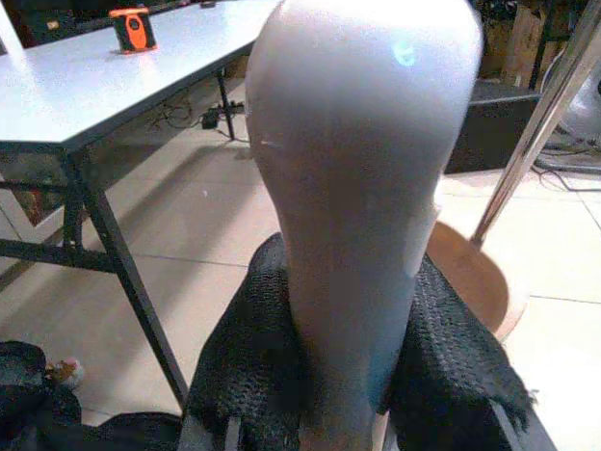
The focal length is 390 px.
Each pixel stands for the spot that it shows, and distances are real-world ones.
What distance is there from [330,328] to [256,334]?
11mm

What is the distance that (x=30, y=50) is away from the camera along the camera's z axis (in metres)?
0.999

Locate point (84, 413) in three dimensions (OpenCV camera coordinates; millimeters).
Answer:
(-480, 419, 867)

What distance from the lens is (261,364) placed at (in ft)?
0.184

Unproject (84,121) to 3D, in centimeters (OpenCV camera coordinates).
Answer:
(-26.3, -12.6, 47.5)

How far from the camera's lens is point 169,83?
0.581 meters

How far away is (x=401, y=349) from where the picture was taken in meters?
0.064

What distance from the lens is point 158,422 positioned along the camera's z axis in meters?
0.783

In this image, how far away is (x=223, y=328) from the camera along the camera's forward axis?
0.064m

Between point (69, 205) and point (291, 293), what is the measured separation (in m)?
0.616

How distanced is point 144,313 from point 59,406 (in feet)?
1.353

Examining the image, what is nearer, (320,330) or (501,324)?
(320,330)

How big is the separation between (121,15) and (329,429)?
967 mm

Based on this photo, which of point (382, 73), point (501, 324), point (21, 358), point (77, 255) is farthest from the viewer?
point (21, 358)

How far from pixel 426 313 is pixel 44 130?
52.3 centimetres

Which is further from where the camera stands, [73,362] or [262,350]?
[73,362]

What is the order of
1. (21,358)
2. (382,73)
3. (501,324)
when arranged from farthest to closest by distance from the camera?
1. (21,358)
2. (501,324)
3. (382,73)

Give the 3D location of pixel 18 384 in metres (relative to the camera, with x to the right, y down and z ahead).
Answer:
(-0.557, 0.315, 0.774)

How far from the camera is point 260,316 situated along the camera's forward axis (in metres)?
0.063

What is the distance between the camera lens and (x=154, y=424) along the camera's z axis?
2.559 feet

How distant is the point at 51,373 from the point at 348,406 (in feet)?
3.381

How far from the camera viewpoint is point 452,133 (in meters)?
0.065

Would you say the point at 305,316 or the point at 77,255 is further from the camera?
the point at 77,255
